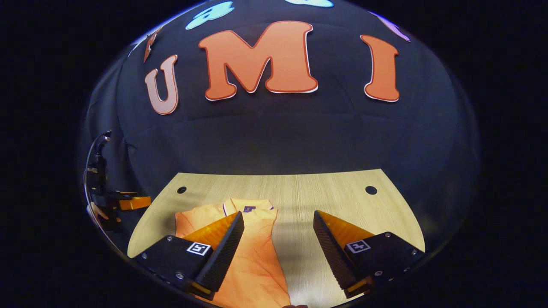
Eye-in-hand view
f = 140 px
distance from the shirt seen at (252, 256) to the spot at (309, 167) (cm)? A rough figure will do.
44

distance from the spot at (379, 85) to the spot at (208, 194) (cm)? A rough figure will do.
79

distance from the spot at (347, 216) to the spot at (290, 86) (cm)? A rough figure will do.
48

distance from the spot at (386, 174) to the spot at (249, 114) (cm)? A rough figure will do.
73

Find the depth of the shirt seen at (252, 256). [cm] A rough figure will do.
26

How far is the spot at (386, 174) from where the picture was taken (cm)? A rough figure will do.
54

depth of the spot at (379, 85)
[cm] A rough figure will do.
28

